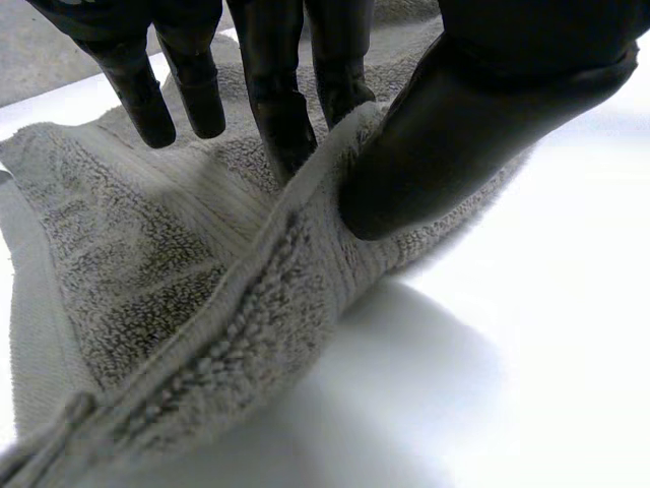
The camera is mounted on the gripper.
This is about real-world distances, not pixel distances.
line length point 87,113 to point 158,51 = 21.9 centimetres
point 93,71–point 58,68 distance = 4.7 centimetres
point 6,130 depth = 48.2 centimetres
depth at point 58,68 = 58.5 centimetres
point 6,130 → point 30,118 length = 3.7 centimetres
point 158,51 range from camera = 66.6 centimetres
closer one (point 93,71, point 87,113) = Point 87,113
